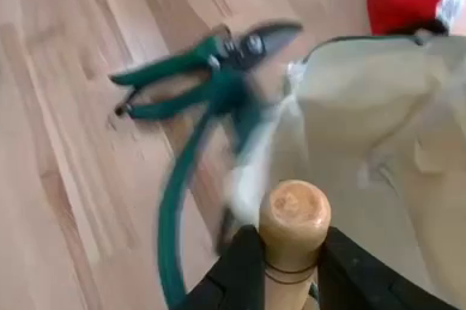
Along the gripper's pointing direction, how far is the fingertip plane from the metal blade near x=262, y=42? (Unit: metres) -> 0.264
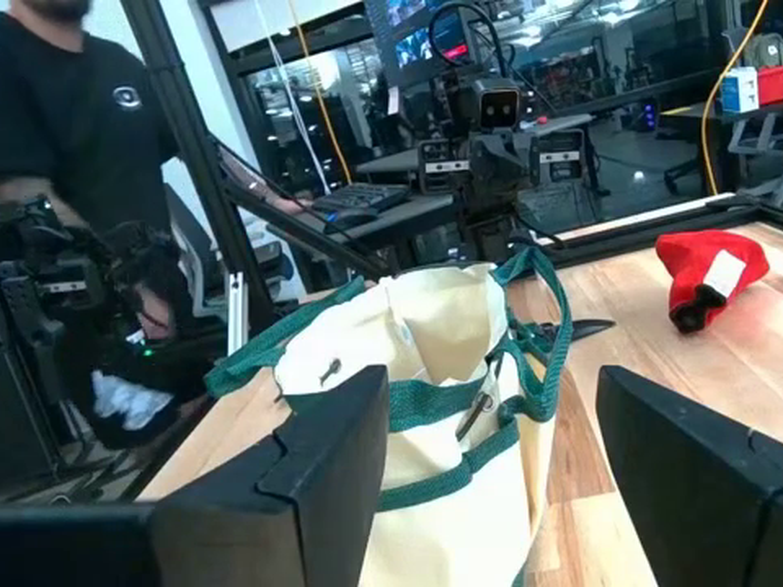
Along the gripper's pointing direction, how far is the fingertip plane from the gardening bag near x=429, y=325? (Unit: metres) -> 0.266
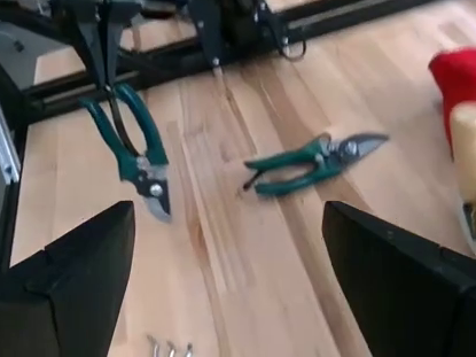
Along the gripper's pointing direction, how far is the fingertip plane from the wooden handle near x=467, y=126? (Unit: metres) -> 0.108
